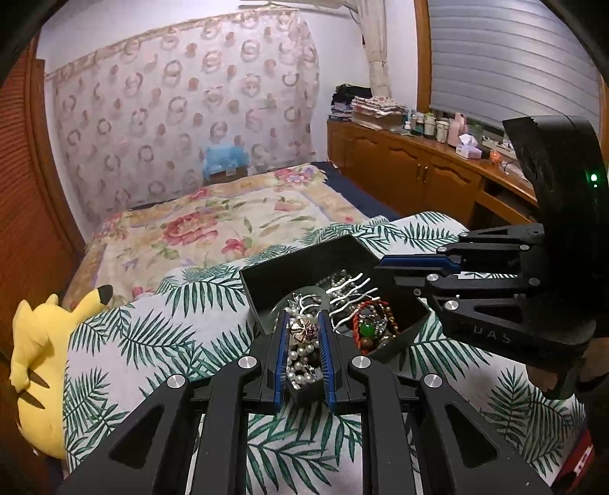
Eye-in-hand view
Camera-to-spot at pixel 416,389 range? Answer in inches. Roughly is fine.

The camera is separated from the spot at pixel 416,389 by 3 inches.

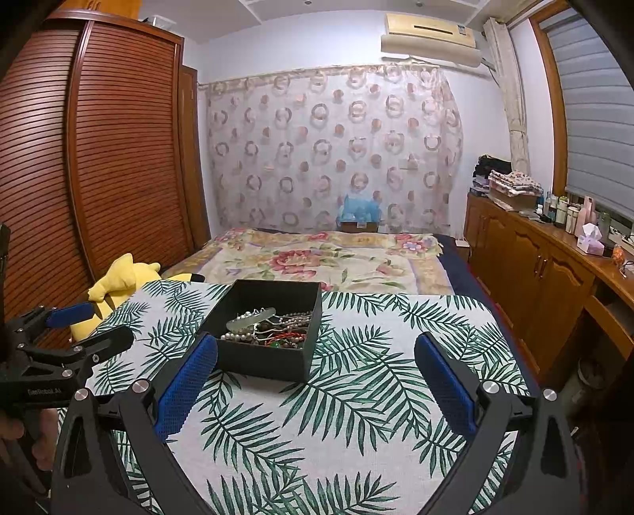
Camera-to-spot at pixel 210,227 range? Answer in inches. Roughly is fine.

The camera is separated from the spot at pixel 210,227 by 95 inches.

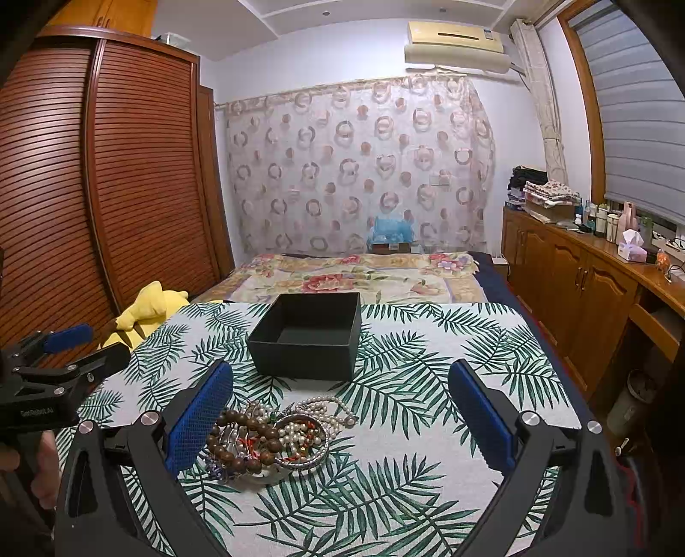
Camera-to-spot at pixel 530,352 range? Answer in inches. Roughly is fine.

The camera is separated from the spot at pixel 530,352 by 11 inches.

